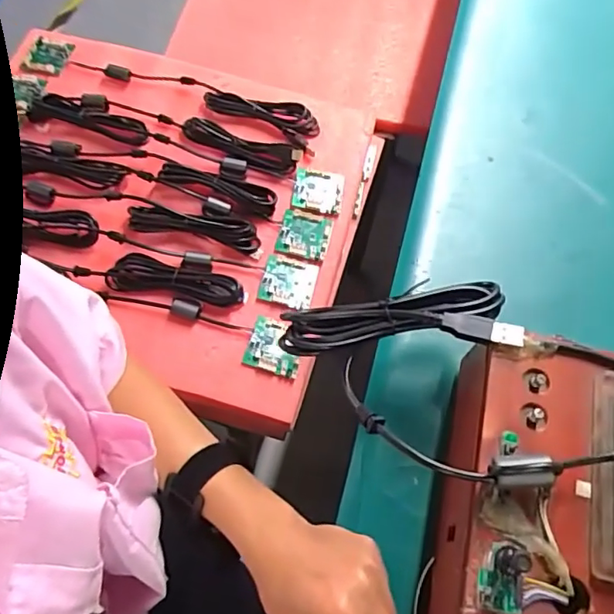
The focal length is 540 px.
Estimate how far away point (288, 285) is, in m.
0.62
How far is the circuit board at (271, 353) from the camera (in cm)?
58.4
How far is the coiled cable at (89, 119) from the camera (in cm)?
67.2
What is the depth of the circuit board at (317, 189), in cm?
66.7
